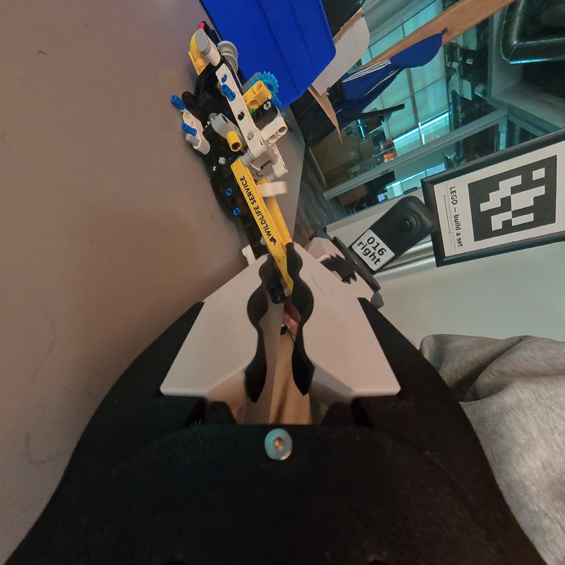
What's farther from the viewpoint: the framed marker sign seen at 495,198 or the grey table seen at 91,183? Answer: The framed marker sign is farther.
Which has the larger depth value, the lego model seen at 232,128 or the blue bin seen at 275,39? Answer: It's the blue bin.
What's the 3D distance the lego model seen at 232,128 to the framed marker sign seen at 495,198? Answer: Roughly 67.3 centimeters.
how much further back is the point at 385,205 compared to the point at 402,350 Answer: By about 305.0 centimeters.
